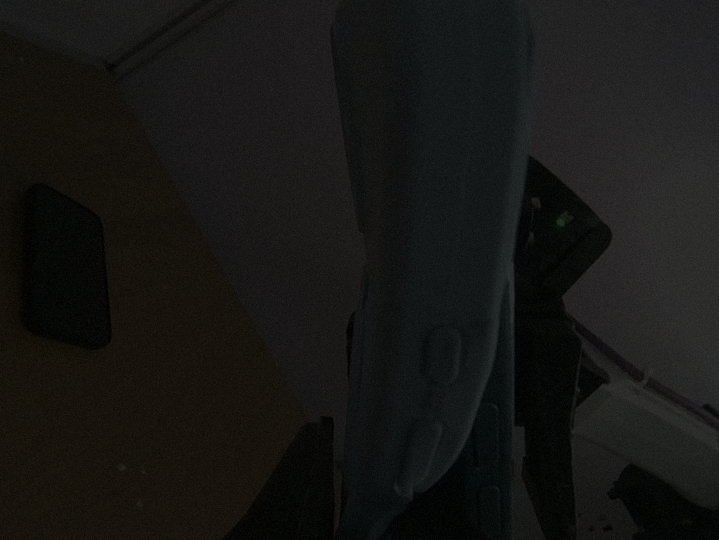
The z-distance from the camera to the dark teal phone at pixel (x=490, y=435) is 7 cm.
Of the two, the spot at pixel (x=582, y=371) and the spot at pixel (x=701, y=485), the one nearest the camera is the spot at pixel (x=582, y=371).
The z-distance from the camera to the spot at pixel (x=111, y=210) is 52 cm.
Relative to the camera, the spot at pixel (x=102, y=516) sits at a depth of 34 cm.
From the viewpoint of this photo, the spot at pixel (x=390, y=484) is 6 cm away.
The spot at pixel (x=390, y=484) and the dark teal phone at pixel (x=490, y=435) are 2 cm apart.
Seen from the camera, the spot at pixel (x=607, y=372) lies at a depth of 34 cm.
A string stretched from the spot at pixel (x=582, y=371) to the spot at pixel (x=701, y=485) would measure 17 cm.
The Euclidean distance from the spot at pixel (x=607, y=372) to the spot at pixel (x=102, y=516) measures 38 cm.
